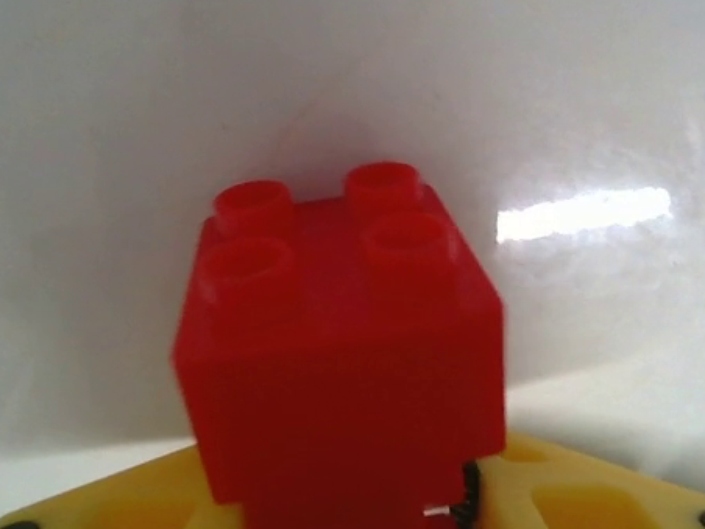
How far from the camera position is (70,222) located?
0.260 feet

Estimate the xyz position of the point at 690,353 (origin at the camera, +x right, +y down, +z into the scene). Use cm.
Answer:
(5.7, 1.5, 10.3)

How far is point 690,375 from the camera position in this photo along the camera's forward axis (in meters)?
0.106

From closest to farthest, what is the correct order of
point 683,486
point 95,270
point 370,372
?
1. point 370,372
2. point 95,270
3. point 683,486

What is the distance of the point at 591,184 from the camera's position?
0.086 metres

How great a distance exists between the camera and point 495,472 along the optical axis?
2.91 inches

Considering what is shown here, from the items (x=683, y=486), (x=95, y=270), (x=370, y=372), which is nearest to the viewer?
(x=370, y=372)

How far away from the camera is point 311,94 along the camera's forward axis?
7.5cm

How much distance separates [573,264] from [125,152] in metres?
0.065

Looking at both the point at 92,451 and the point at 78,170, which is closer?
the point at 78,170

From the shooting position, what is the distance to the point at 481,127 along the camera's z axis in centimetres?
7.9

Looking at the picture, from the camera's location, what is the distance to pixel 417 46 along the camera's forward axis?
0.073 m

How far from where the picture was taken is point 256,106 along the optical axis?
0.245 ft

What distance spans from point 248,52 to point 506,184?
0.038 m

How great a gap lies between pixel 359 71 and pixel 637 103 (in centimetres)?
3.8

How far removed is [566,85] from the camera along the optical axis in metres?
0.078

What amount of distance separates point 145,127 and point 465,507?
0.201 feet

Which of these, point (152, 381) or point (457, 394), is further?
point (152, 381)

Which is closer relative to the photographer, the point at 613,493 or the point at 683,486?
the point at 613,493

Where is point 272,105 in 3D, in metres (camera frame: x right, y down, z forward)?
(-0.010, -0.020, 0.075)

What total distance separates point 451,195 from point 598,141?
0.021 meters

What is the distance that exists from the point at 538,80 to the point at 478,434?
4.4 centimetres

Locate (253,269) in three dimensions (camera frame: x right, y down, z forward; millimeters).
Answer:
(-10, 0, 63)
